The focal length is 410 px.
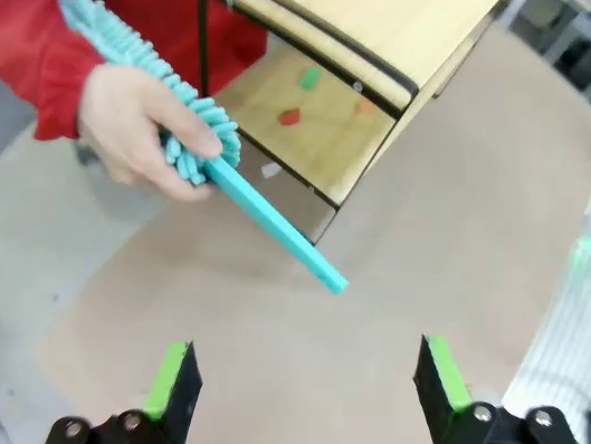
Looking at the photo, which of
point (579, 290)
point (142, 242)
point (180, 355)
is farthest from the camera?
point (579, 290)

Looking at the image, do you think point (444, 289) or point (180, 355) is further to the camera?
point (444, 289)

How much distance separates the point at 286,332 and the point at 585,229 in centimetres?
83.3

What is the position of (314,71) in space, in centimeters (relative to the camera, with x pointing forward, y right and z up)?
(49.9, 2.5, 19.5)

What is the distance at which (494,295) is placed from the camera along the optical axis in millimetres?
604

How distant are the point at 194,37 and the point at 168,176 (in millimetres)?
392

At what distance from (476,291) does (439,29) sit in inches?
17.18

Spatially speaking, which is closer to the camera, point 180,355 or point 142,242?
point 180,355

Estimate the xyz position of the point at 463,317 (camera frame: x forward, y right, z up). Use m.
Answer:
(0.584, 0.261, -0.147)

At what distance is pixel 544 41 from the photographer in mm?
2363

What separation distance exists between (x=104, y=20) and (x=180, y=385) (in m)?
0.325

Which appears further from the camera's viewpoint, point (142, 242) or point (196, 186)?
point (142, 242)

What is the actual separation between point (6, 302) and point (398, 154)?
4.914 ft

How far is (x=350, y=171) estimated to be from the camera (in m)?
0.453

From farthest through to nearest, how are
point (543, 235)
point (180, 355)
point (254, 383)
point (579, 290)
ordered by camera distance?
1. point (579, 290)
2. point (543, 235)
3. point (254, 383)
4. point (180, 355)

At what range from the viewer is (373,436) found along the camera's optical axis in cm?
50.5

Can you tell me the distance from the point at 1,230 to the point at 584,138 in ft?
6.581

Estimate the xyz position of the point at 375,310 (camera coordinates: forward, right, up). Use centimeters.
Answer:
(56.8, 11.6, -12.7)

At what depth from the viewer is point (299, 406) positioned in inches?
19.94

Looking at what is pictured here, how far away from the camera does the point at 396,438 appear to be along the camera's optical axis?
19.97 inches

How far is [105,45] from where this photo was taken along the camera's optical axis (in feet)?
0.974

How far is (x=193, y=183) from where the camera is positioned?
0.295 metres

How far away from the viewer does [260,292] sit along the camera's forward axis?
0.552m
